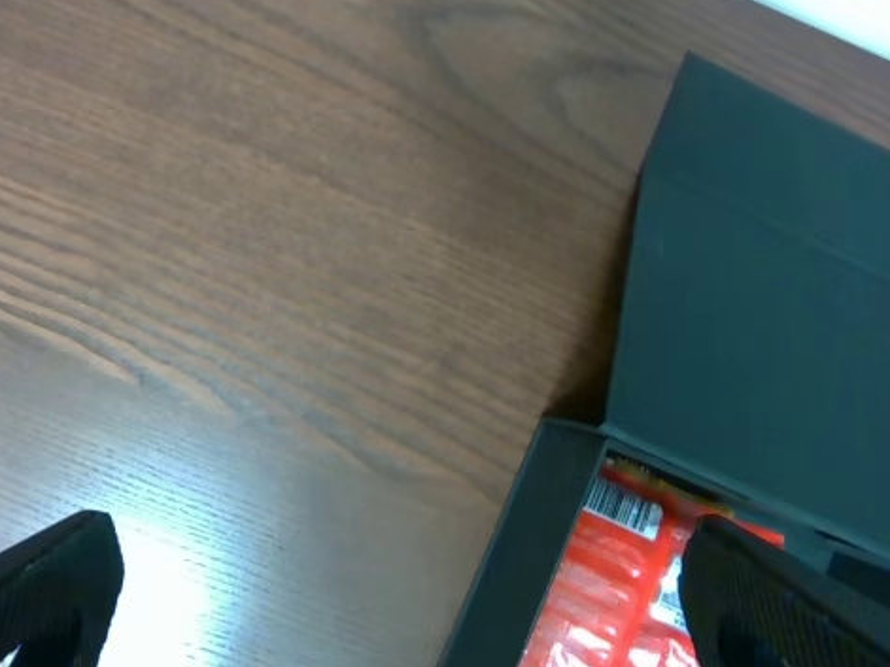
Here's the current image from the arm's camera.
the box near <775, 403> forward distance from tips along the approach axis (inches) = 7.6
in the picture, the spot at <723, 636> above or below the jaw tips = below
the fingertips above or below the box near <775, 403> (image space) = below
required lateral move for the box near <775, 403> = right
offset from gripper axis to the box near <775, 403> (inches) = right 7.6, down 3.9
